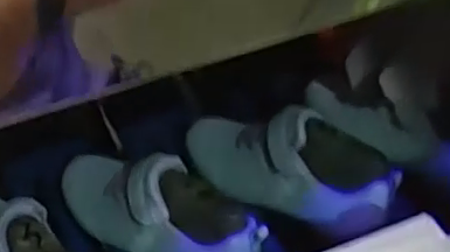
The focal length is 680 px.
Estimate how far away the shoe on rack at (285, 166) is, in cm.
67.9
